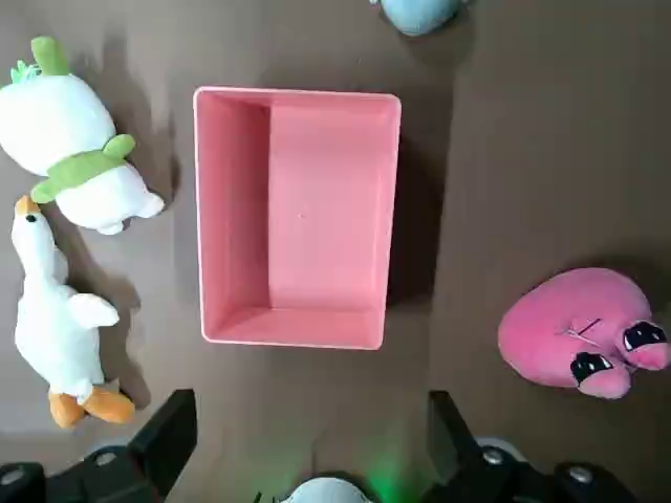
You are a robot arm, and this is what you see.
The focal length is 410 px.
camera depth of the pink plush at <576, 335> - 49.8 cm
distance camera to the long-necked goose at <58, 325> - 57.0 cm
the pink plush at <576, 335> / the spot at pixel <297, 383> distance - 41.1 cm
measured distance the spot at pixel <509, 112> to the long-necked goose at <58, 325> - 69.9 cm
